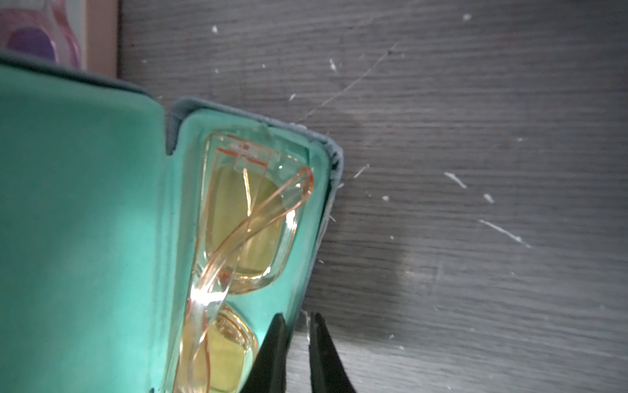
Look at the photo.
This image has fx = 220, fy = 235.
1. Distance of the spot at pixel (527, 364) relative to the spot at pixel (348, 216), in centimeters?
Approximately 9.0 centimeters
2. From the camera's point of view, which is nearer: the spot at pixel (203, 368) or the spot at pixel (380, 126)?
The spot at pixel (380, 126)
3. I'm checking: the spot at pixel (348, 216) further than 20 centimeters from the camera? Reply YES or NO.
NO
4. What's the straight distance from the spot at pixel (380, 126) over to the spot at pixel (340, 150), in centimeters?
Approximately 1.7 centimeters
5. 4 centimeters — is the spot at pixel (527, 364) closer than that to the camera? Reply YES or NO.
NO
